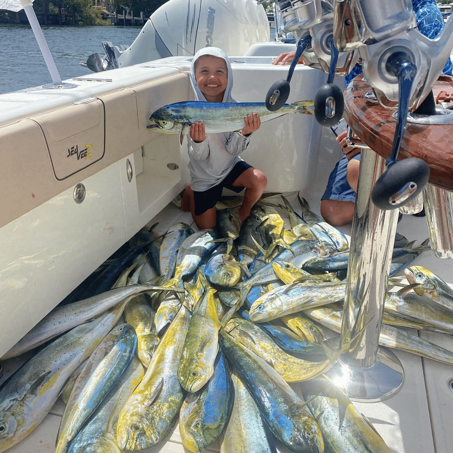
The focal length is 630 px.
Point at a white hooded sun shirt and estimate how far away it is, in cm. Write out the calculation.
Location: (217, 143)
Opposite edges: (209, 188), (215, 47)
Size in pixels = √((215 − 209)² + (188 − 47)²) = 141 px
Physical size ≈ 60.8 cm
Depth = focal length × physical size ÷ size in pixels = 630 × 60.8 ÷ 141 = 271.7 cm
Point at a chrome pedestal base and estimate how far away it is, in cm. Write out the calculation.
Location: (368, 377)
Opposite edges: (325, 373), (403, 379)
Size in pixels = √((403 − 325)² + (379 − 373)²) = 78 px
Physical size ≈ 22.4 cm
Depth = focal length × physical size ÷ size in pixels = 630 × 22.4 ÷ 78 = 180.9 cm
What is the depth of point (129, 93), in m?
2.23
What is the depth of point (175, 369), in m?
1.80
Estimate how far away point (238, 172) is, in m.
2.81
